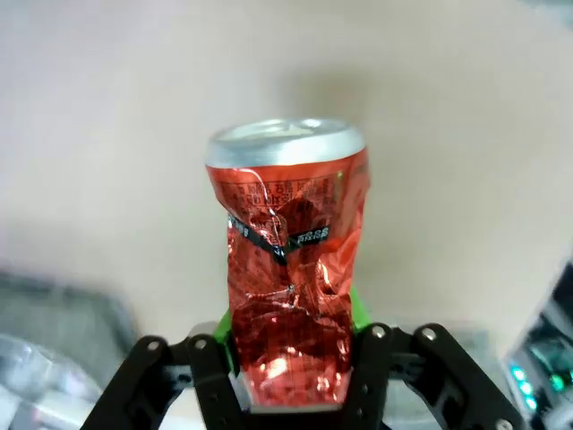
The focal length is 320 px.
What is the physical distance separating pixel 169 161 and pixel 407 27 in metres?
0.194

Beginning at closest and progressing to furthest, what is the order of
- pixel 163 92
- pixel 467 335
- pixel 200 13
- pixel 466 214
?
pixel 200 13 → pixel 163 92 → pixel 466 214 → pixel 467 335

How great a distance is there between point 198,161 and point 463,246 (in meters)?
0.231

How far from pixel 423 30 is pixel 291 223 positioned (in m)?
0.169

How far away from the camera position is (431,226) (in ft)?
0.816

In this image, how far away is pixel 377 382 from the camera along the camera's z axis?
0.088 m

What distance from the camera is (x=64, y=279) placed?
0.303 meters

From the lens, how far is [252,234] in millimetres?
111

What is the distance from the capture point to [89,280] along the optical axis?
303 millimetres

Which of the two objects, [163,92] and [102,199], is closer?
[163,92]

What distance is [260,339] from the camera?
0.386ft

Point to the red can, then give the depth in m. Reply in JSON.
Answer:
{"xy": [288, 269], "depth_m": 0.112}

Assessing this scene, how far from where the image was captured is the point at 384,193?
0.237m

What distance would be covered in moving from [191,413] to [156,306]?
0.224 m

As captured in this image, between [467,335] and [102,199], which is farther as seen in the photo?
[467,335]

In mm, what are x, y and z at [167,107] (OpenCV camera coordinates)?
(-85, -81, 211)

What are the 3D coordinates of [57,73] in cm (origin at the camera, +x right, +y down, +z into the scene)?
(-18.4, -11.8, 19.6)

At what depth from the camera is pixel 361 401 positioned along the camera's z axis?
81 millimetres
